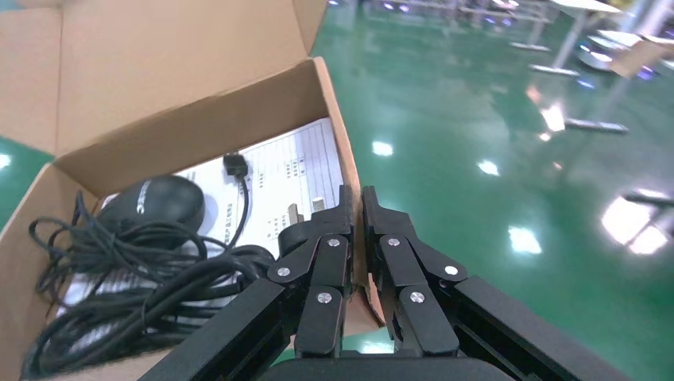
The scene depth at the point at <395, 230> is 0.4 feet.
In this photo, of the point at <340, 40> and the point at <469, 105>, the more distant one is the point at <340, 40>.
Relative to the camera, the point at <474, 364> sits at a depth of 0.2 feet.
The point at <517, 28> is more remote from the camera than the point at <579, 205> by 7.4 feet.
Judging by eye, the point at <548, 178> is 6.5 feet from the camera.
